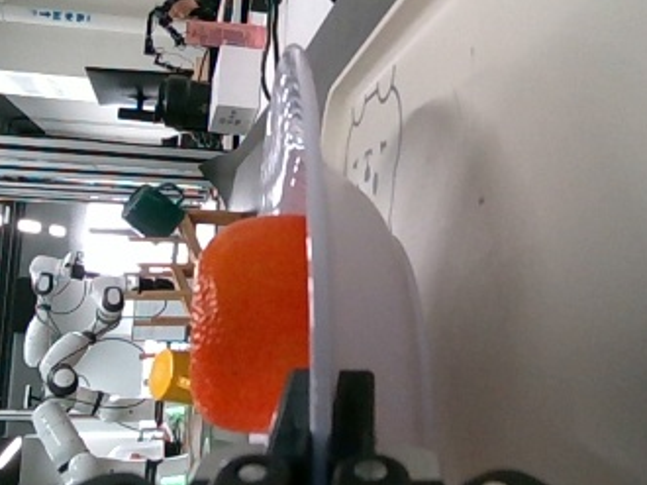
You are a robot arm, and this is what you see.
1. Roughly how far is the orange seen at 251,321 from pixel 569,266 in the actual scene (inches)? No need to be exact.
3 inches
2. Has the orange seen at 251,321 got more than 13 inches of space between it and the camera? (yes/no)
No
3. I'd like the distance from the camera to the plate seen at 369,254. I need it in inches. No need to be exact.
8 inches
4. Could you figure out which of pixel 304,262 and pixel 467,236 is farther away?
Pixel 467,236
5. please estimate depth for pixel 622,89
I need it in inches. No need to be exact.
6 inches
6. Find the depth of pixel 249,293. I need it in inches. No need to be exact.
8 inches
